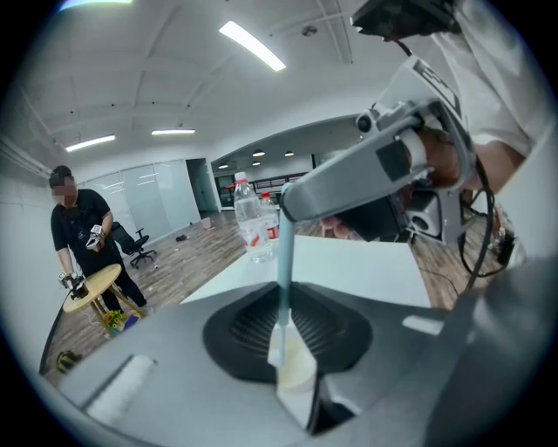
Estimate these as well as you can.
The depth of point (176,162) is 3.7 m.
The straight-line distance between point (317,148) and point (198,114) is 5.4 m.
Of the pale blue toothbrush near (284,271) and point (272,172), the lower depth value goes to the pale blue toothbrush near (284,271).
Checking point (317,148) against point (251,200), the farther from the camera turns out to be point (317,148).
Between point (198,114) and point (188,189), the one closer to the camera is point (198,114).
